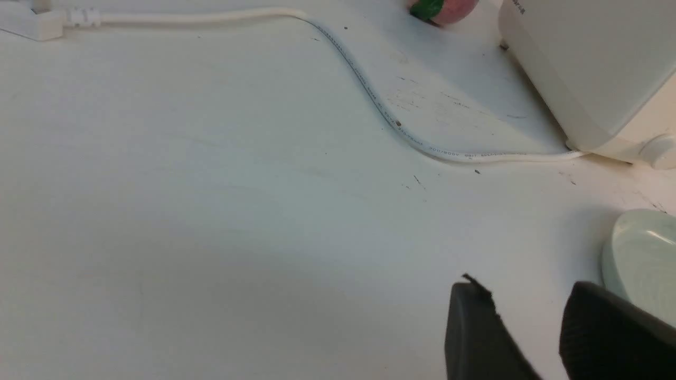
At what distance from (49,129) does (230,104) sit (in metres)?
0.10

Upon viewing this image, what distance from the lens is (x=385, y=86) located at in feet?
1.25

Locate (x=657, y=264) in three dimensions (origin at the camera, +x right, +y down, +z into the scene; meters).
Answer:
(0.236, 0.051, 0.357)

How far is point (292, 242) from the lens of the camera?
0.24 metres

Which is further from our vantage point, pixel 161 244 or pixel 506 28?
pixel 506 28

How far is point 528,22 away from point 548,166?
0.16 metres

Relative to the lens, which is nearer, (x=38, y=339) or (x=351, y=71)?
(x=38, y=339)

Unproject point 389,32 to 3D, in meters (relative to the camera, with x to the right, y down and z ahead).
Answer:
(0.046, -0.153, 0.448)

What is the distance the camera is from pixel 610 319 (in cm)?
9.8

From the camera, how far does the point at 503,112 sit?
432 mm

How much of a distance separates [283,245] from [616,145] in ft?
1.02

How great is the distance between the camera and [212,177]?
252mm

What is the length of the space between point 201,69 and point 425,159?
16.2 centimetres

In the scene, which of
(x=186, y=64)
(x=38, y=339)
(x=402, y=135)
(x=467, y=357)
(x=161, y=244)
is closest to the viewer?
(x=467, y=357)

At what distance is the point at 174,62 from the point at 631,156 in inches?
14.93

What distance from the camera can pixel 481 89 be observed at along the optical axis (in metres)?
0.45

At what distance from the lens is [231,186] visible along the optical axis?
25.3cm

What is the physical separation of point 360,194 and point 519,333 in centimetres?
11.8

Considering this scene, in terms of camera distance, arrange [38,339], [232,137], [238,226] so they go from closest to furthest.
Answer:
[38,339]
[238,226]
[232,137]

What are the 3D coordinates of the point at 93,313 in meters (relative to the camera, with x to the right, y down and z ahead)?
(-0.096, 0.046, 0.186)

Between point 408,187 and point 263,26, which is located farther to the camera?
point 263,26

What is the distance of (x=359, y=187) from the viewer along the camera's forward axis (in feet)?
0.95

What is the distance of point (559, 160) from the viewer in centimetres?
41.3
